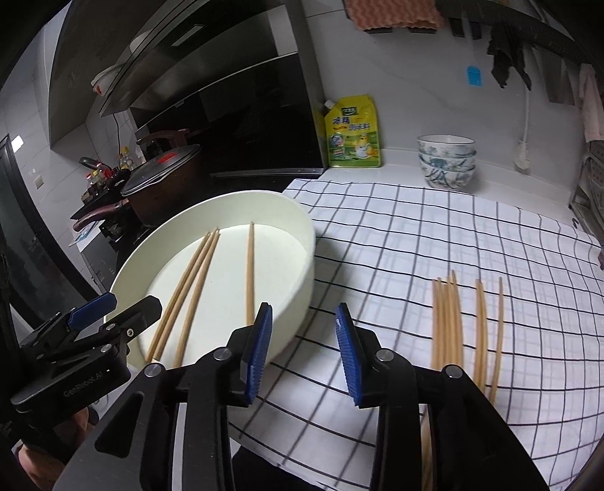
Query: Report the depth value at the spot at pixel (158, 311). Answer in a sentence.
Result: The camera is separated from the spot at pixel (158, 311) by 0.138m.
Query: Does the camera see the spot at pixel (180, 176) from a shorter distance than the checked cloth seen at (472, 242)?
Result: no
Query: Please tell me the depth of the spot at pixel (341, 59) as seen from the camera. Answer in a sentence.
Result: The spot at pixel (341, 59) is at a depth of 0.372m.
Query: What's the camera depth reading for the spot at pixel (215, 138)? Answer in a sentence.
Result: The estimated depth of the spot at pixel (215, 138) from the camera is 0.591m.
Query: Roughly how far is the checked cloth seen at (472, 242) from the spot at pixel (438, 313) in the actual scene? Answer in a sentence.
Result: The real-world distance between the checked cloth seen at (472, 242) and the spot at pixel (438, 313) is approximately 0.143m.
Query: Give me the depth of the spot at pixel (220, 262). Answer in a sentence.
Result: The distance between the camera and the spot at pixel (220, 262) comes out to 0.315m.
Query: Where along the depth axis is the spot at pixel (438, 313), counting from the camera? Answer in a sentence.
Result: Measured from the camera, the spot at pixel (438, 313) is 0.214m away.
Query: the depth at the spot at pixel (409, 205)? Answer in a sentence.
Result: In this image, the depth of the spot at pixel (409, 205) is roughly 0.353m.
